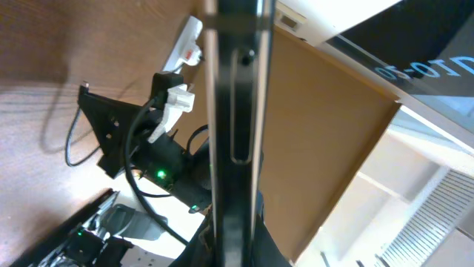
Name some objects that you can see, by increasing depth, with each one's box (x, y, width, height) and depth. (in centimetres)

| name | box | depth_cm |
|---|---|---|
| white plastic plug | [147, 84, 48, 59] | 27.7 |
| white plastic plug | [180, 42, 22, 24] | 57.2 |
| white power strip | [162, 16, 41, 55] | 57.4 |
| brown cardboard panel | [176, 31, 222, 229] | 97.4 |

